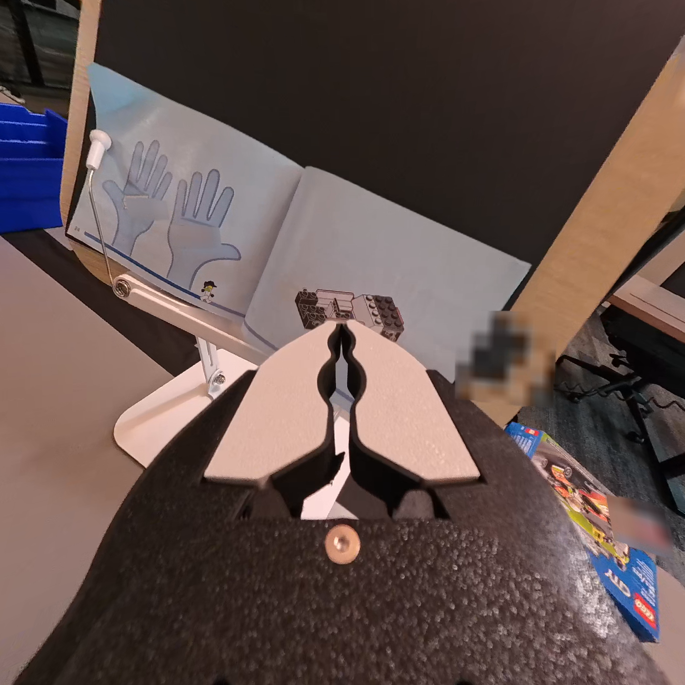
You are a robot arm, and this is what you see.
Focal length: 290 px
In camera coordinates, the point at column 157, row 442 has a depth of 28.2 centimeters.
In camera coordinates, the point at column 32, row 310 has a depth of 34.1 centimeters.
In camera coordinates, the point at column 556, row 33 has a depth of 12.6 centimeters.
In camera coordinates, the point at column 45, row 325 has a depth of 33.3 centimeters.
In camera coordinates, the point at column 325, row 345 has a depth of 10.8 centimeters.
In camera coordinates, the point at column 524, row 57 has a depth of 13.0 centimeters.
